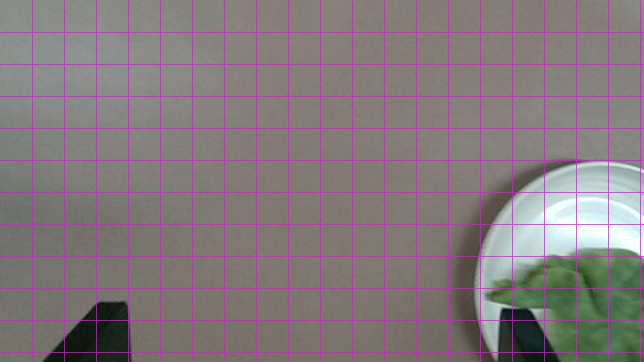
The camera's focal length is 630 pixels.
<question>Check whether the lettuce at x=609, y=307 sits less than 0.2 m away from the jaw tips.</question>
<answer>No</answer>
